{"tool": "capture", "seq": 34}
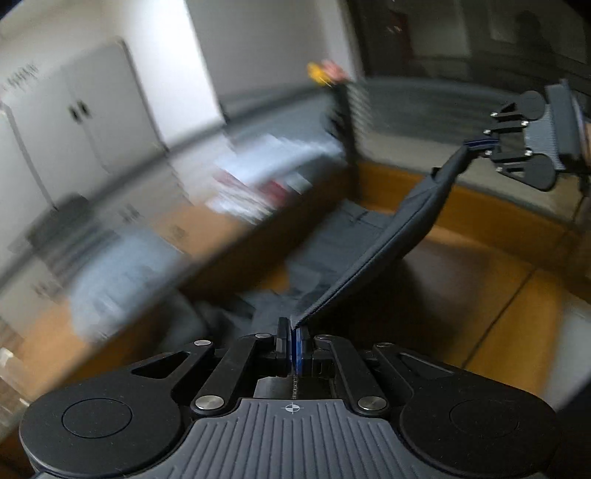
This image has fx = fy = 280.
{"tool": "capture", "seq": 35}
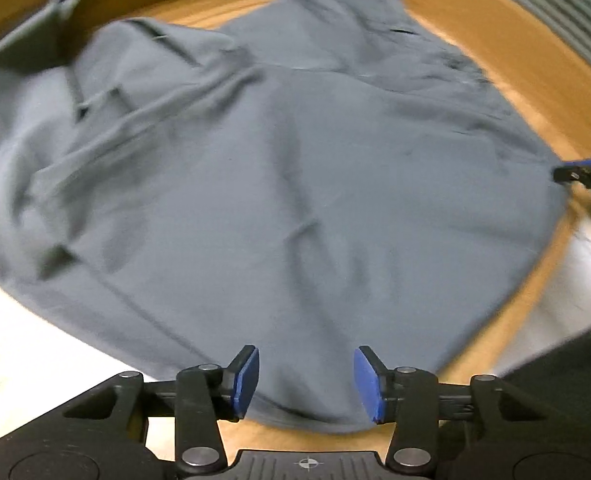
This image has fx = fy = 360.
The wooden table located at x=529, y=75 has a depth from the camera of forty-one centimetres.
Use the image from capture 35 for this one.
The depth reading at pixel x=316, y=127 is thirty centimetres.
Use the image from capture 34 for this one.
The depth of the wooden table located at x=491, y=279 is forty-six centimetres.
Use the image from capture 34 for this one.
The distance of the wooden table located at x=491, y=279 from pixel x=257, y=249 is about fifty centimetres.
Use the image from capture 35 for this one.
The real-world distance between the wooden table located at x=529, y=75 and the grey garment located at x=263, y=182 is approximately forty-four centimetres.
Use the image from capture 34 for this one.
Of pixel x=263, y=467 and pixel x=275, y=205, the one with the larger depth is pixel x=275, y=205.
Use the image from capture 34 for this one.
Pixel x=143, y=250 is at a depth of forty-nine centimetres.
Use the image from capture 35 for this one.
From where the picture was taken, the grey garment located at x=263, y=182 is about twenty-six centimetres away.
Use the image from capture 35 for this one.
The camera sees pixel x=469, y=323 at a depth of twenty-four centimetres.
